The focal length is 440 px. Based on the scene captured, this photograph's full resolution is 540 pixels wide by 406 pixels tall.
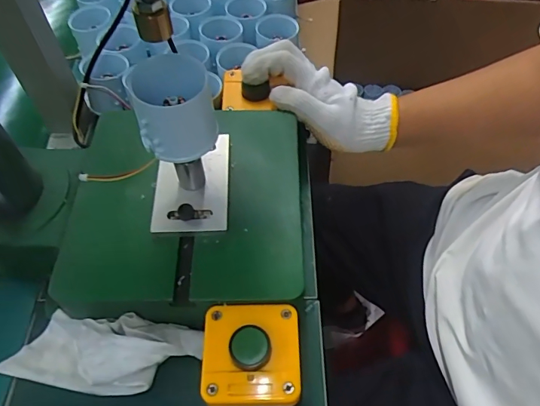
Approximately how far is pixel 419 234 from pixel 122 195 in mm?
429

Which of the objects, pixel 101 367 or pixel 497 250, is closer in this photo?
pixel 101 367

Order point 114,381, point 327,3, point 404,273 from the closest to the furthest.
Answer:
1. point 114,381
2. point 404,273
3. point 327,3

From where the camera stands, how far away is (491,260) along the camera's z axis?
1.295 ft

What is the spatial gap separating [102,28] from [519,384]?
549 millimetres

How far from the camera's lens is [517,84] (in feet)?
1.466

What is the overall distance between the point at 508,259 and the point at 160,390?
0.971ft

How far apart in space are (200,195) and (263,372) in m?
0.145

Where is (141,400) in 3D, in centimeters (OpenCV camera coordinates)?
(-10.0, 15.3, 34.3)

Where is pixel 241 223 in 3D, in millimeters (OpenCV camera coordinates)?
(-23, 17, 357)

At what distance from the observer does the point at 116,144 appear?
1.313 feet

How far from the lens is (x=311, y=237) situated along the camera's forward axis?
0.434 meters

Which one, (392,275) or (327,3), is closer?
(392,275)

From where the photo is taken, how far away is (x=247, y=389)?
0.962 feet

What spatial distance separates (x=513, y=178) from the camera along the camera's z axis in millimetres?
523

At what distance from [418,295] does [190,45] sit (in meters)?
0.434

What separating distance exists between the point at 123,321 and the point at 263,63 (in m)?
0.263

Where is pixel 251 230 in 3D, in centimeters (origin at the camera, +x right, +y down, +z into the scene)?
(-1.4, 2.2, 35.5)

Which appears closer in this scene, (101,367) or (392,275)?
(101,367)

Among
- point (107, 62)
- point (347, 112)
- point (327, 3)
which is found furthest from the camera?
point (327, 3)

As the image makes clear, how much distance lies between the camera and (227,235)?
34.8 cm

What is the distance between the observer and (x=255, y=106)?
441mm

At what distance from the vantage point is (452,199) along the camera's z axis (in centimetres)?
56.1
